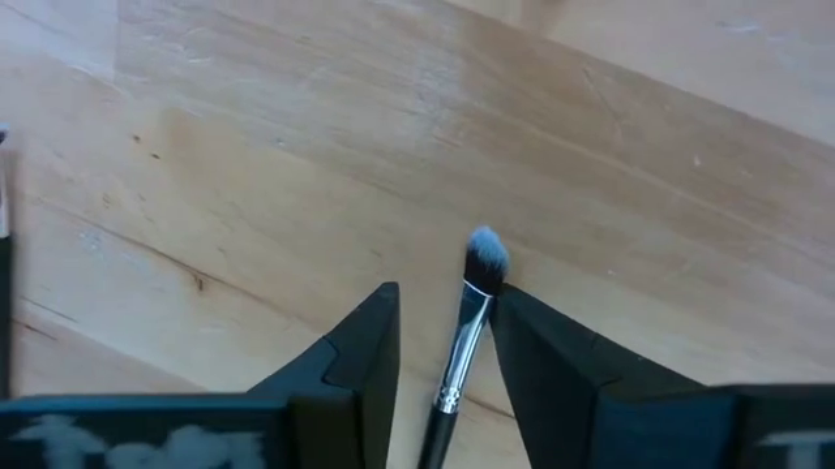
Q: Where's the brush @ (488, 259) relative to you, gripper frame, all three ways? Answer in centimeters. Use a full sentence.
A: To land the fingertips on the brush @ (488, 259), translate the gripper 1cm right, 1cm up and 0cm forward.
